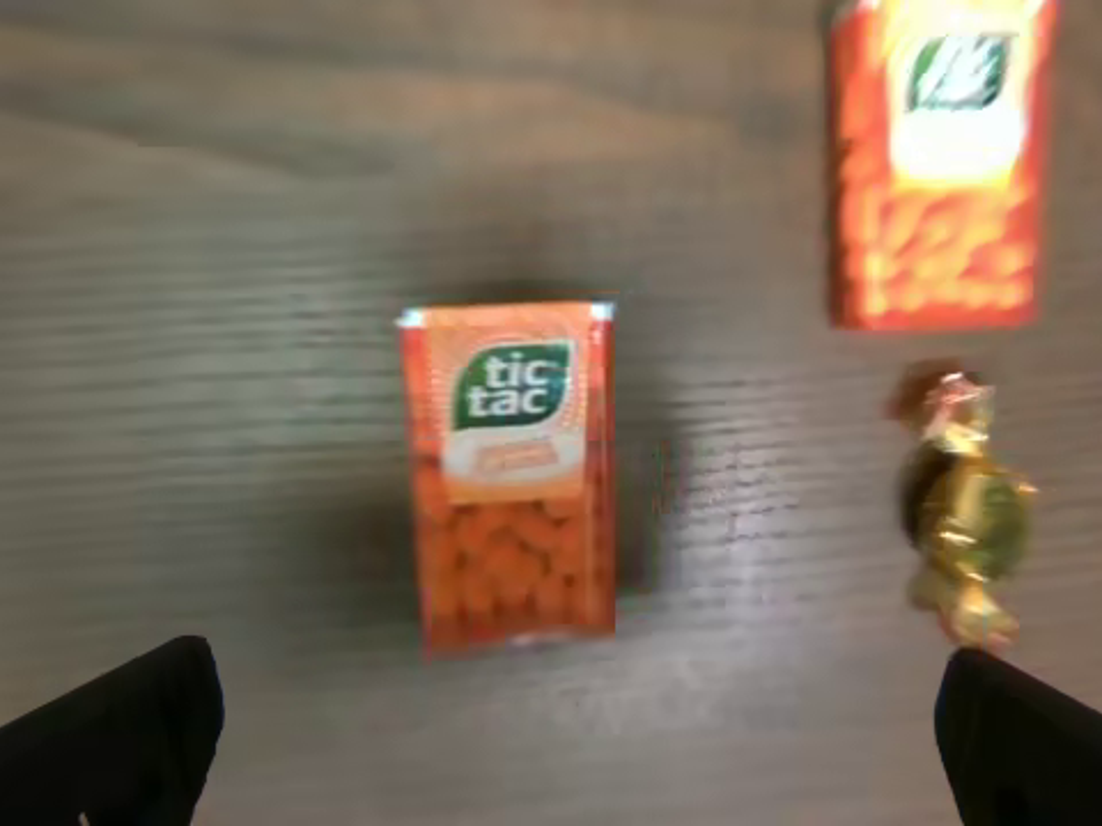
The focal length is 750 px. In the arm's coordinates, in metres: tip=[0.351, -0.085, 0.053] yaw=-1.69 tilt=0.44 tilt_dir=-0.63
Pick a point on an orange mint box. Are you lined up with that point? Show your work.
Orange mint box: at (513, 469)
Going straight down, the gripper lands at: (526, 585)
Gap right in the picture ≈ -0.002 m
Gap up in the picture ≈ 0.023 m
Picture right, in the arm's axes = (cos(yaw), sin(yaw)) = (cos(-1.69), sin(-1.69)) = (-0.119, -0.993)
Picture up, in the arm's axes = (-sin(yaw), cos(yaw)) = (0.993, -0.119)
Move = gap right × picture right + gap up × picture up = -0.002 × (-0.119, -0.993) + 0.023 × (0.993, -0.119) = (0.023, -0.001) m
New position = tip + move = (0.351, -0.085) + (0.023, -0.001) = (0.374, -0.086) m
Length of the move = √(0.023² + (-0.001)²) = 0.023 m
Lined up (within 0.02 m)? 0.023 ≥ 0.02, so no
